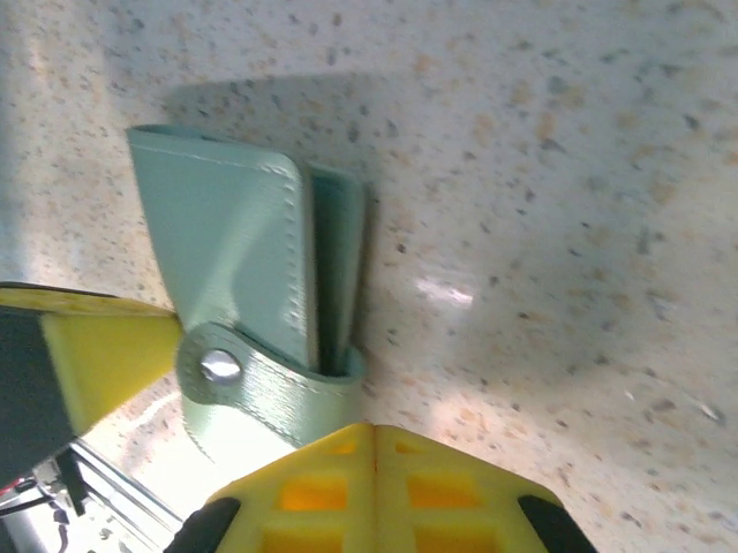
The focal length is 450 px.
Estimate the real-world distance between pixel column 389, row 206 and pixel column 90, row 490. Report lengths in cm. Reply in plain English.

The estimated distance from pixel column 90, row 490 to pixel column 389, row 206 is 35.7 cm.

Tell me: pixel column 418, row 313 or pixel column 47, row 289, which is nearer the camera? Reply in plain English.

Weighing pixel column 418, row 313 against pixel column 47, row 289 for camera distance, the nearer is pixel column 418, row 313.

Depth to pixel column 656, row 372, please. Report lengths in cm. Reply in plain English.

Pixel column 656, row 372 sits 8.0 cm from the camera.

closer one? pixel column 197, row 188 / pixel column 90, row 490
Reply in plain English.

Looking at pixel column 197, row 188 and pixel column 90, row 490, what sits nearer the lens is pixel column 197, row 188.

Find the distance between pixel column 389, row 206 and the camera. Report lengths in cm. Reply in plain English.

Looking through the camera, pixel column 389, row 206 is about 10.1 cm away.

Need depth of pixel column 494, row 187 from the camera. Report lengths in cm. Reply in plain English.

The depth of pixel column 494, row 187 is 8.6 cm.

